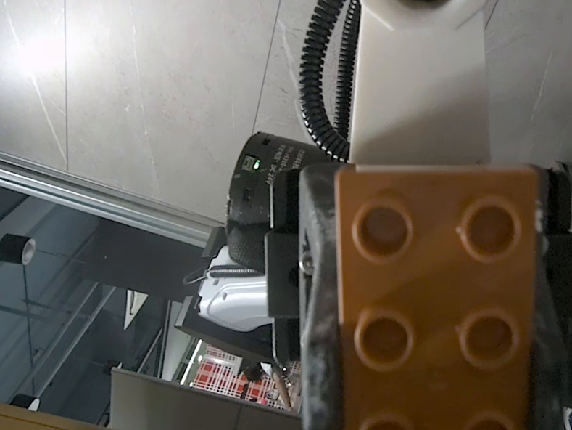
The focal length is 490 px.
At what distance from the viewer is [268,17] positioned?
63.5 centimetres

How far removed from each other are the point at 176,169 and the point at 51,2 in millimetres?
247

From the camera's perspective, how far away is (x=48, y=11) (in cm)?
70.5

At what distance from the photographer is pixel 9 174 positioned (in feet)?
2.830

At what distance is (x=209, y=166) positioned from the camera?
78.6 cm

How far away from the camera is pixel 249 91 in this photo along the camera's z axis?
0.698 m

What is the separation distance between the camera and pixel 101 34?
705mm

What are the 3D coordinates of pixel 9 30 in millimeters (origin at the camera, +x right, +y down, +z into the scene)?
(-338, -225, 734)

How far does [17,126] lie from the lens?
2.695ft

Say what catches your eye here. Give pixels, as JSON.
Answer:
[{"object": "brown brick", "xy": [437, 361]}]

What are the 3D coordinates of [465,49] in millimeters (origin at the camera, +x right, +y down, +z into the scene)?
(49, -43, 126)

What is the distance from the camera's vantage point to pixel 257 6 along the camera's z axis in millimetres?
630
